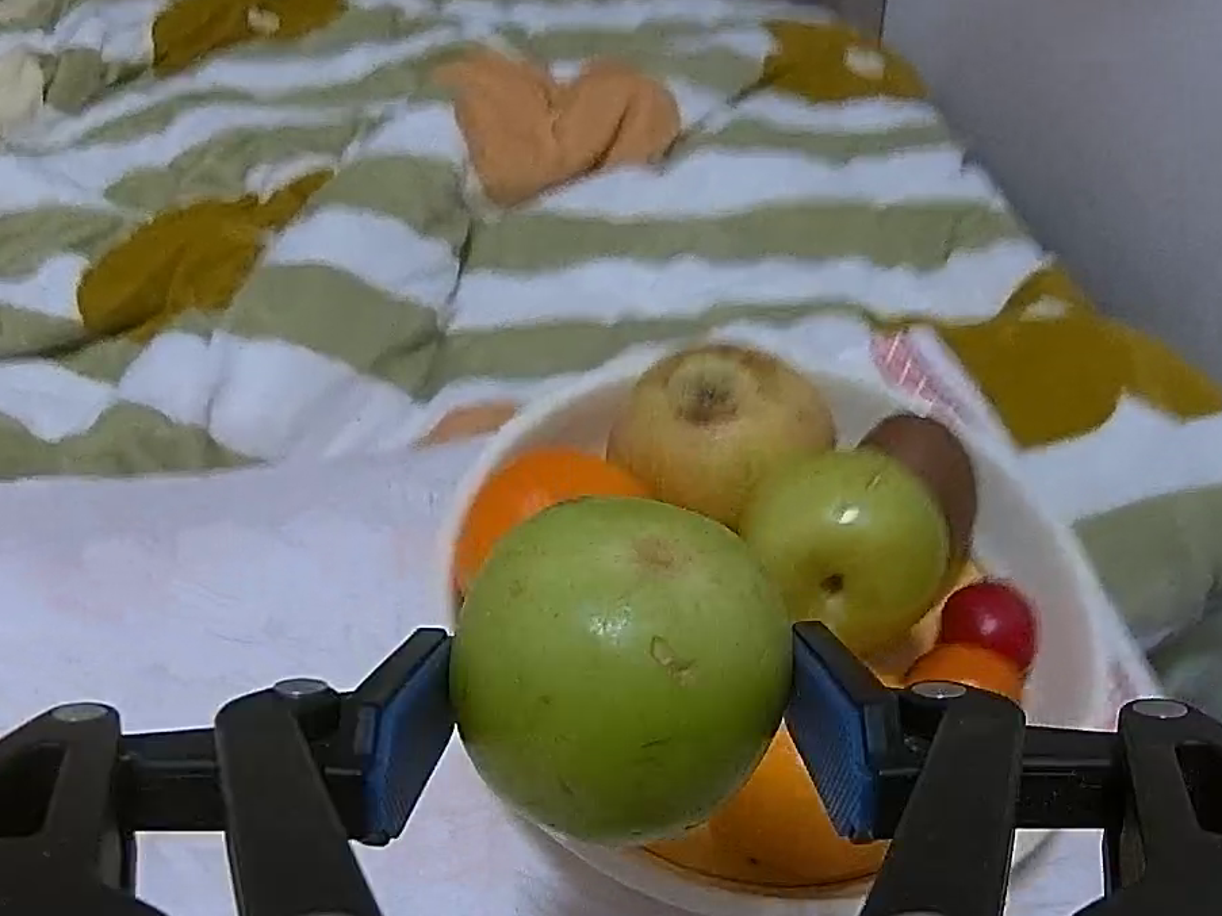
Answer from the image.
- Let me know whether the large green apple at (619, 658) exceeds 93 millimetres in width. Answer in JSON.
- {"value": false}
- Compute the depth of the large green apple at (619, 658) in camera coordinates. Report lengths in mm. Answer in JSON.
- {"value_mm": 124}
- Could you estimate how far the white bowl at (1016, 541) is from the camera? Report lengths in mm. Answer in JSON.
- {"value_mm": 318}
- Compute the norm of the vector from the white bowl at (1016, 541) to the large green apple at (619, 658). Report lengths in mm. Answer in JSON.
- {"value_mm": 235}
